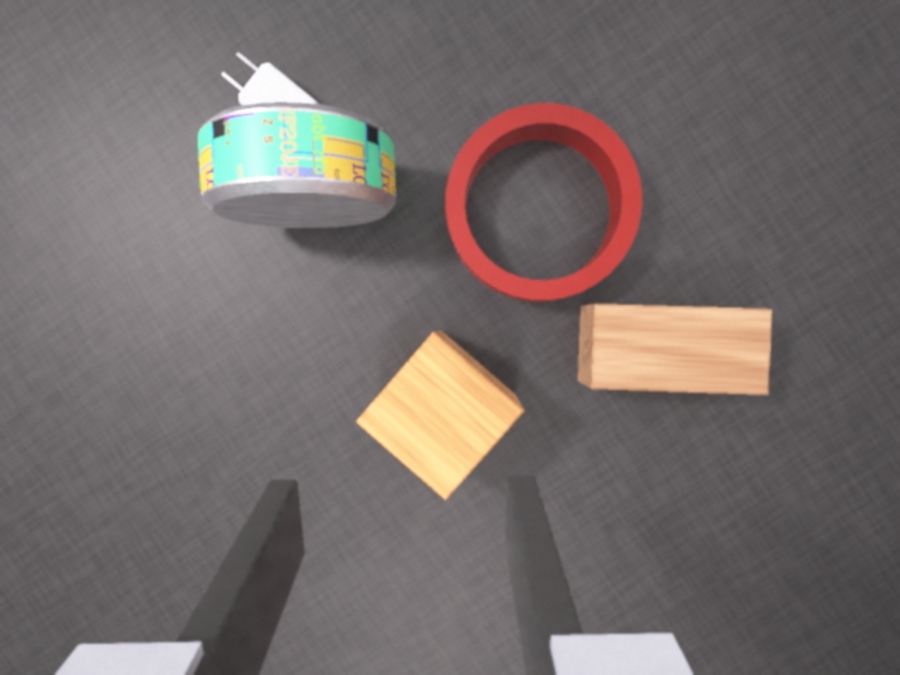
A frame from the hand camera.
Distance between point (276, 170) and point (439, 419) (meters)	0.121
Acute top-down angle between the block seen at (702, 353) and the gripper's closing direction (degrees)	3
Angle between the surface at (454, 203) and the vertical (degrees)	90
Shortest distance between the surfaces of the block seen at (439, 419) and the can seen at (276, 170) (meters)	0.060
